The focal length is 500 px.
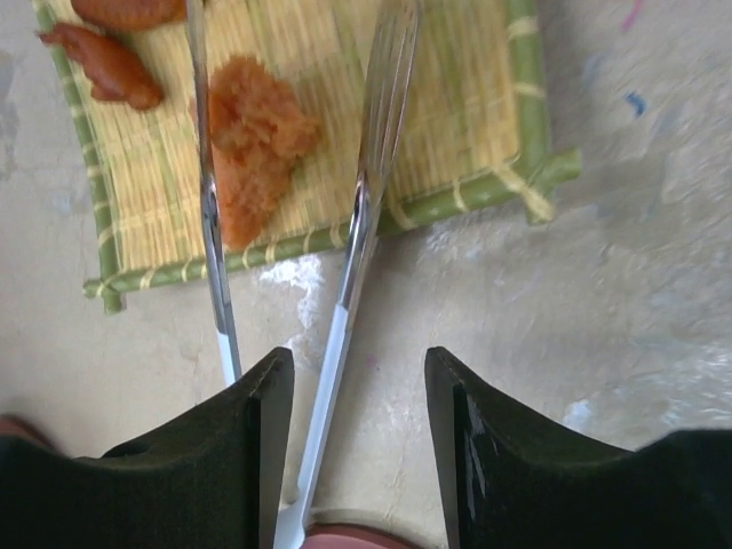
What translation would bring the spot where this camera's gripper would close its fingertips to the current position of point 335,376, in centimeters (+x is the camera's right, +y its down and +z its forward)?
(-1.1, 1.6, 6.5)

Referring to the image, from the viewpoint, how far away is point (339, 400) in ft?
0.736

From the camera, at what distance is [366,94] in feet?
0.563

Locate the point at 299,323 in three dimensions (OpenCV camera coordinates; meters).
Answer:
(-0.030, 0.022, 0.224)

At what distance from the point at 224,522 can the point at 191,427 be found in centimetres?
1.9

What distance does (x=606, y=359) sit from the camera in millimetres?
170

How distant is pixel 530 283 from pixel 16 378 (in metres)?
0.355

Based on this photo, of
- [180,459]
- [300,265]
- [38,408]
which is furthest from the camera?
[38,408]

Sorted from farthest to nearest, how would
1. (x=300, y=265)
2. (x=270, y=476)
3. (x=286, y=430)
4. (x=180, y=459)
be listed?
(x=300, y=265) > (x=286, y=430) > (x=270, y=476) > (x=180, y=459)

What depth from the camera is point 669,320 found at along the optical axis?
0.520ft

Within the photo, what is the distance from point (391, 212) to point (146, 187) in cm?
12.6

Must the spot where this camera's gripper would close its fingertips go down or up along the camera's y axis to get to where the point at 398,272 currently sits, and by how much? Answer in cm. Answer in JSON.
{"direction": "up", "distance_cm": 2.9}

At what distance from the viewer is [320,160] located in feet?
0.627

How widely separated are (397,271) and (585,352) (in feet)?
0.243

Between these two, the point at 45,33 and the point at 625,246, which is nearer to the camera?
the point at 625,246

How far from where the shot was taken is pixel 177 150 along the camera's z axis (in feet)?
0.726

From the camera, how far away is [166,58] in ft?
0.699

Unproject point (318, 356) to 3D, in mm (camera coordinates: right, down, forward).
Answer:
(-21, 37, 224)

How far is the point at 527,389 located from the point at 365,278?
76mm

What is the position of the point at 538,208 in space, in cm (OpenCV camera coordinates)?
(4.8, -1.8, 13.8)

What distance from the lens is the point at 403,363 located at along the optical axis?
20.5 cm

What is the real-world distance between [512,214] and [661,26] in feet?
0.223

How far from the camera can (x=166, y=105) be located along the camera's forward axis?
0.219m

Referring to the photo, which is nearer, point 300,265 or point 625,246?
point 625,246

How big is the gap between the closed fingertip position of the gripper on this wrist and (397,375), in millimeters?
64

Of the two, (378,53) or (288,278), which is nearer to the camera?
(378,53)

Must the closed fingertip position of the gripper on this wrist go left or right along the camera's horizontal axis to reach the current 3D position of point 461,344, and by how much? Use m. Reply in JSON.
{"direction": "right", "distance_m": 0.039}
